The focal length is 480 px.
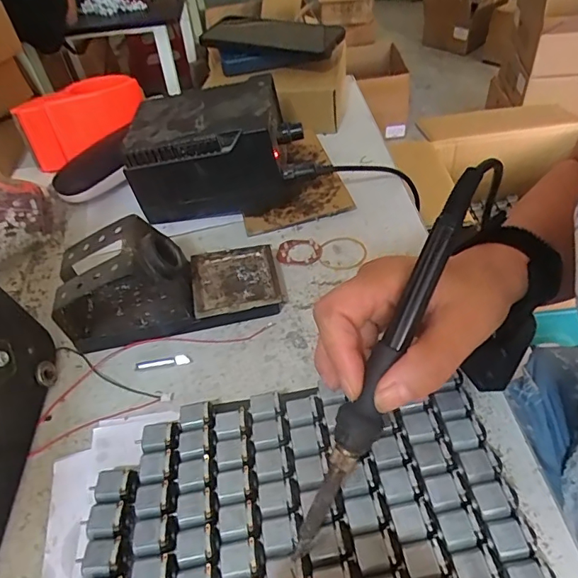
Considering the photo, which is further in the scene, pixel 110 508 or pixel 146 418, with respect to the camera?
pixel 146 418

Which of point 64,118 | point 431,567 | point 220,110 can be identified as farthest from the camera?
point 64,118

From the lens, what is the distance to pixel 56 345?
38.6 cm

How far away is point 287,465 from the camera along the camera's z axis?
0.923 feet

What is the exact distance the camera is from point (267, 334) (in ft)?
1.213

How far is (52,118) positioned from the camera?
52.9 centimetres

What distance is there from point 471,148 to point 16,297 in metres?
0.711

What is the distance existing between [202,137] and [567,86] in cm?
139.7

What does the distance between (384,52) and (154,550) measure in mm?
2187

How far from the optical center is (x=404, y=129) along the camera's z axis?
1.915 metres

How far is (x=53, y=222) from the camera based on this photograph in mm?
488

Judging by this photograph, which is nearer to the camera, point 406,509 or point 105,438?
point 406,509

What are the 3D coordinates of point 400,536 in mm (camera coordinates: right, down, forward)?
(59, 131, 252)

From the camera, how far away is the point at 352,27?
1.870 m

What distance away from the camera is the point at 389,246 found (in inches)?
16.68

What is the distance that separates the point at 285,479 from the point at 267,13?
1.902 metres

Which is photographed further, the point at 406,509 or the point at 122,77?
the point at 122,77

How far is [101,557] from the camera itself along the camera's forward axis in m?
0.258

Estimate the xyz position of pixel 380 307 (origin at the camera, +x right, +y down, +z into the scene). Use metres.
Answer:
(0.045, 0.009, 0.235)

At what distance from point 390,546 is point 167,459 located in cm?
13.6

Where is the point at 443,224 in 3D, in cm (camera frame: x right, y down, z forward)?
(7.3, -3.1, 22.5)

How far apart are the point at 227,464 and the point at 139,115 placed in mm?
342

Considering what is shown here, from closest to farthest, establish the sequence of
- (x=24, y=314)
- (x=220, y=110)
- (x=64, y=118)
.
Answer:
(x=24, y=314), (x=220, y=110), (x=64, y=118)
